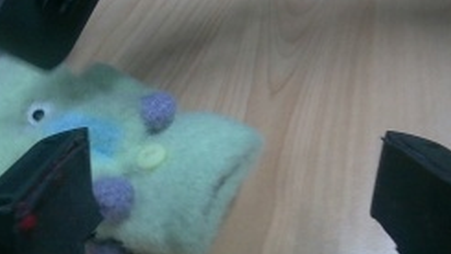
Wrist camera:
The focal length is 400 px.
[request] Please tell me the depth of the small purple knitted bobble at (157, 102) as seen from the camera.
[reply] 146 millimetres.
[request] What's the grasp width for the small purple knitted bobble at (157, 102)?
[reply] 13 millimetres.
